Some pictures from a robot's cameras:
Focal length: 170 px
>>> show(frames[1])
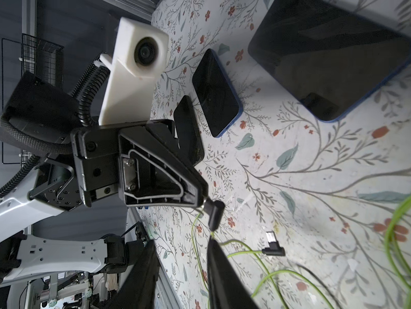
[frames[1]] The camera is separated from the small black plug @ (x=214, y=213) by 4.0 inches.
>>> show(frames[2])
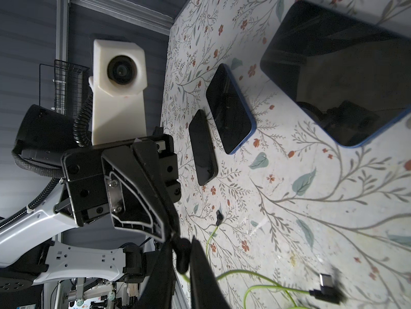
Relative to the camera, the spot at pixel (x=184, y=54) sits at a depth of 19.9 inches.
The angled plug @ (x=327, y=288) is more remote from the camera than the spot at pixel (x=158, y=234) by 2.7 inches.
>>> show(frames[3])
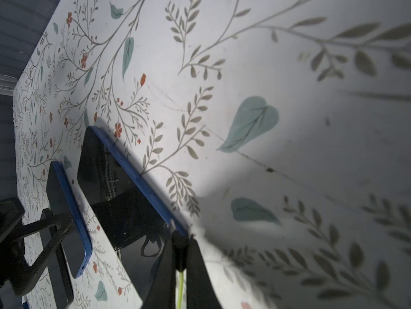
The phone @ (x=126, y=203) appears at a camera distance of 5.2 inches.
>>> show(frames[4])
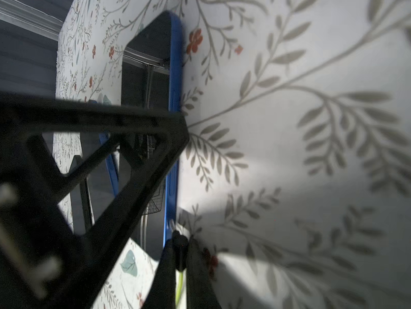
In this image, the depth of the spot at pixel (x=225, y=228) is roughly 3.3 inches.
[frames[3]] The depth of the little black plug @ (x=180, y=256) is 3.4 inches.
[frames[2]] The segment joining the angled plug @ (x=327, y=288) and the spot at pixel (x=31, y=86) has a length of 33.5 inches.
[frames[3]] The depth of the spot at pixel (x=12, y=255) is 6.1 inches.
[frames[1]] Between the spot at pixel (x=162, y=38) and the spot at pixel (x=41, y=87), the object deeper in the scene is the spot at pixel (x=41, y=87).
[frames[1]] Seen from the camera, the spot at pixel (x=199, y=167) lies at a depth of 13.5 inches.
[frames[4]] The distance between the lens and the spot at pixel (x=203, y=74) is 3.6 inches.
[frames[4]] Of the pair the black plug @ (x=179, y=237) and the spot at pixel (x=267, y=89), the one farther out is the black plug @ (x=179, y=237).
